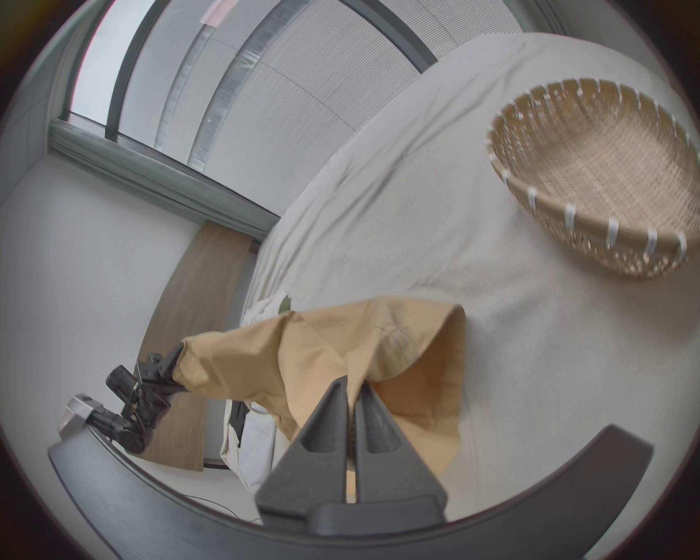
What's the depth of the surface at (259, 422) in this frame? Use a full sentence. The surface at (259, 422) appears at a camera distance of 395 millimeters.
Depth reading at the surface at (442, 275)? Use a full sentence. The camera is separated from the surface at (442, 275) by 221 millimeters.
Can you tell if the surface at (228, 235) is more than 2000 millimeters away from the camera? No
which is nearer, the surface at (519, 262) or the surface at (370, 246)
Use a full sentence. In this photo, of the surface at (519, 262) and the surface at (370, 246), the one closer to the camera is the surface at (519, 262).
